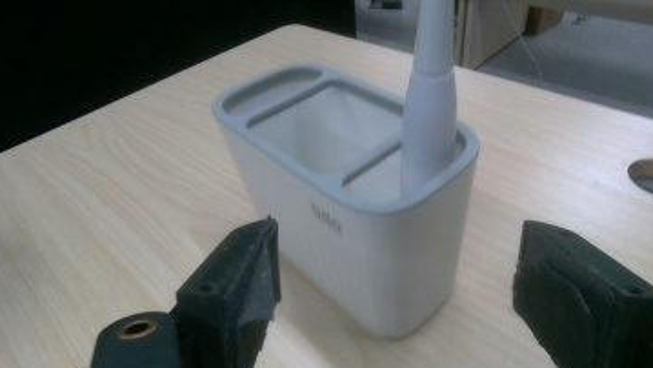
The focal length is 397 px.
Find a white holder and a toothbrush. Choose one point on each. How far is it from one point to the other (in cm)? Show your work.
White holder: pixel (348, 208), depth ≈ 16.0 cm
Toothbrush: pixel (430, 101), depth ≈ 15.7 cm
Gap in the image plane ≈ 5.4 cm
Depth gap = 16.0 - 15.7 = 0.3 cm
Distance = sqrt(gap in the image plane^2 + depth gap^2) = sqrt(5.4^2 + 0.3^2) = 5.4 cm
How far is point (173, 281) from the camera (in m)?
0.283
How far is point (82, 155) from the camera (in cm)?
40.9
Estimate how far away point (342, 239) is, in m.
0.184
